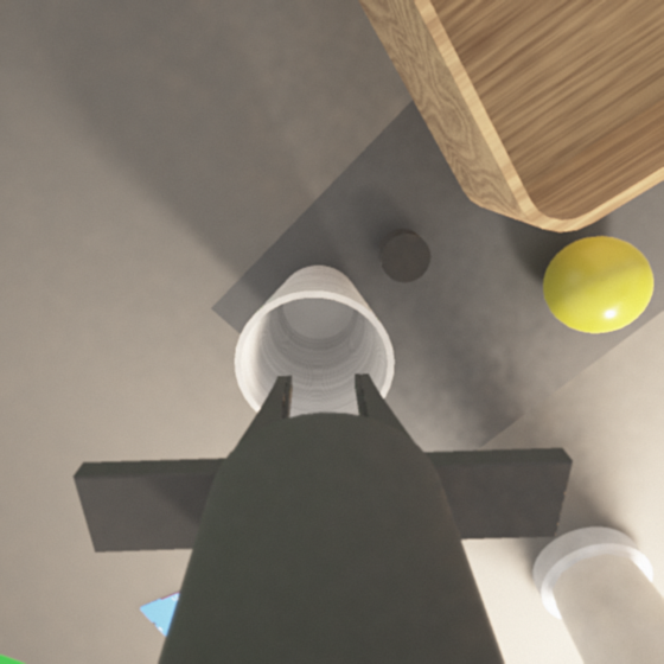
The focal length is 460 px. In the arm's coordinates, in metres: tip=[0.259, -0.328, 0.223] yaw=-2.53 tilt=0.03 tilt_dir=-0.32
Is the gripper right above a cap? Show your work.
Cap: pixel (403, 255)
Going straight down, the gripper lands at: (325, 281)
Offset right in the picture ≈ 0.047 m
Offset up in the picture ≈ 0.021 m
Picture right, in the arm's axes = (cos(yaw), sin(yaw)) = (cos(-2.53), sin(-2.53)) = (-0.819, -0.574)
Picture up, in the arm's axes = (-sin(yaw), cos(yaw)) = (0.574, -0.819)
Move = offset right * picture right + offset up * picture up = 0.047 * (-0.819, -0.574) + 0.021 * (0.574, -0.819) = (-0.026, -0.044) m
Goal = tip + move = (0.259, -0.328) + (-0.026, -0.044) = (0.233, -0.372) m
Length of the move = sqrt((-0.026)^2 + (-0.044)^2) = 0.051 m
Lined up (within 0.02 m)? 0.051 >= 0.02, so no
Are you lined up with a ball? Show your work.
Ball: pixel (598, 283)
Going straight down, the gripper lands at: (325, 281)
Offset right in the picture ≈ 0.148 m
Offset up in the picture ≈ 0.010 m
Picture right, in the arm's axes = (cos(yaw), sin(yaw)) = (cos(-2.53), sin(-2.53)) = (-0.819, -0.574)
Picture up, in the arm's axes = (-sin(yaw), cos(yaw)) = (0.574, -0.819)
Move = offset right * picture right + offset up * picture up = 0.148 * (-0.819, -0.574) + 0.010 * (0.574, -0.819) = (-0.115, -0.093) m
Goal = tip + move = (0.259, -0.328) + (-0.115, -0.093) = (0.144, -0.421) m
Length of the move = sqrt((-0.115)^2 + (-0.093)^2) = 0.148 m
Lined up (within 0.02 m)? 0.148 >= 0.02, so no
